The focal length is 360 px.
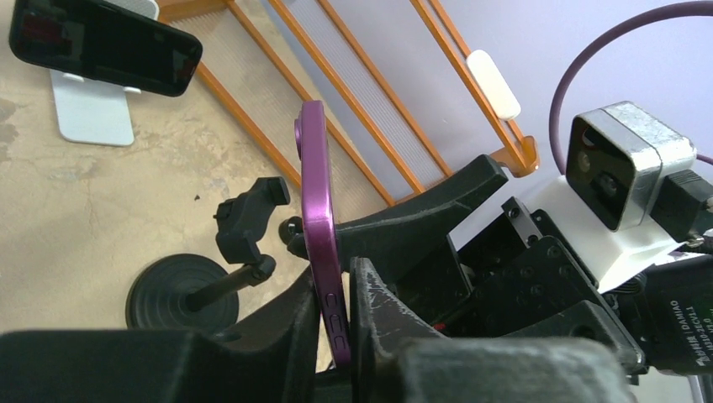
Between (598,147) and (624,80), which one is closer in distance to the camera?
(598,147)

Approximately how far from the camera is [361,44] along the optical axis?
0.724 m

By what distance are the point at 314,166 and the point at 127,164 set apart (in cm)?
38.1

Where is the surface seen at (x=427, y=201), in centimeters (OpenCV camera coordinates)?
(3.6, -0.2, 19.9)

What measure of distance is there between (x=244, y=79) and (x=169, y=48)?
21.1 cm

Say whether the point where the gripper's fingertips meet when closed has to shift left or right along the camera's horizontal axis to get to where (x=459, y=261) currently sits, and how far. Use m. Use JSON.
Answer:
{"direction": "right", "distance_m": 0.062}

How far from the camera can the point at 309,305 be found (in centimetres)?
9.9

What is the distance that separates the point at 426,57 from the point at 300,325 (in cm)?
69.2

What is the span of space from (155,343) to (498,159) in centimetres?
62.2

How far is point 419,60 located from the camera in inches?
27.29

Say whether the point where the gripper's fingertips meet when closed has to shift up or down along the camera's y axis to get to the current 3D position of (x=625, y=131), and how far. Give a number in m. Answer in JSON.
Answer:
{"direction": "up", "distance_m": 0.054}

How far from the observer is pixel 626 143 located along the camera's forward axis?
0.448 feet

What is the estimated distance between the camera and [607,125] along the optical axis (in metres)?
0.145

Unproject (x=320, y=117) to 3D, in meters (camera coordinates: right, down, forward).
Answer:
(-0.014, -0.030, 0.123)

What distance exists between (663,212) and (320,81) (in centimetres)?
69.8

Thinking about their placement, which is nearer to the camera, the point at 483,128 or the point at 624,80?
the point at 624,80

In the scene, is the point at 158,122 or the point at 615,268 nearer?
the point at 615,268

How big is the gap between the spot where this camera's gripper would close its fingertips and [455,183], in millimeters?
87

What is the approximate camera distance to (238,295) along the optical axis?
16.52 inches

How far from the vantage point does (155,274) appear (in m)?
0.361

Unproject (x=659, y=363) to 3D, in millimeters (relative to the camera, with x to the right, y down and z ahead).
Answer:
(152, 81, 182)

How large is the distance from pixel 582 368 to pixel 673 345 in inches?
8.00

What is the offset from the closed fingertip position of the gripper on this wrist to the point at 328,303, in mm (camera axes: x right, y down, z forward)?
(-2, 4, -41)

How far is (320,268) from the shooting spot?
9.8 cm

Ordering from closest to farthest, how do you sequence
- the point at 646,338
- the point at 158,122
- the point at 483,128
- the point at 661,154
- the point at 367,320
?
the point at 367,320 < the point at 661,154 < the point at 646,338 < the point at 158,122 < the point at 483,128

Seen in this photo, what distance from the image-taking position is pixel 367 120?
0.506 meters

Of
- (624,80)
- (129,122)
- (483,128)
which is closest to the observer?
(129,122)
